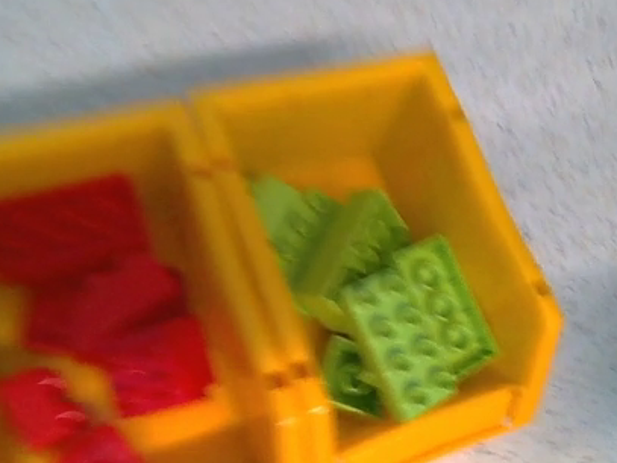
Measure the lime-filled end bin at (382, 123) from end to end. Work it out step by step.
Physical size ≈ 17.8 cm
Opposite edges: (336, 69), (448, 450)
Size in pixels = √((448 − 336)² + (450 − 69)²) = 397 px
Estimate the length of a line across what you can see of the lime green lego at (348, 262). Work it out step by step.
Physical size ≈ 6.6 cm
Opposite edges: (313, 314), (388, 204)
Size in pixels = √((388 − 313)² + (314 − 204)²) = 133 px
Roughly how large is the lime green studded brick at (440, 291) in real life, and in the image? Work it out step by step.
Physical size ≈ 6.5 cm
Opposite edges: (417, 244), (478, 367)
Size in pixels = √((478 − 417)² + (367 − 244)²) = 137 px
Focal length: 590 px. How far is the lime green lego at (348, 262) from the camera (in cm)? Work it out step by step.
Depth = focal length × physical size ÷ size in pixels = 590 × 6.6 ÷ 133 = 29.3 cm
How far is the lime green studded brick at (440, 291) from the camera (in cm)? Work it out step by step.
Depth = focal length × physical size ÷ size in pixels = 590 × 6.5 ÷ 137 = 28.0 cm
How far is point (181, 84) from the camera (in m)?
0.33
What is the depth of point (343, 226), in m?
0.28
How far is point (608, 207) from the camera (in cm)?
36.9
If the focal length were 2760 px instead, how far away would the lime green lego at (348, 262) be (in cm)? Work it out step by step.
Depth = focal length × physical size ÷ size in pixels = 2760 × 6.6 ÷ 133 = 137.0 cm
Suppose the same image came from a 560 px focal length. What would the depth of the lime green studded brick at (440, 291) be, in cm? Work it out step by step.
Depth = focal length × physical size ÷ size in pixels = 560 × 6.5 ÷ 137 = 26.6 cm
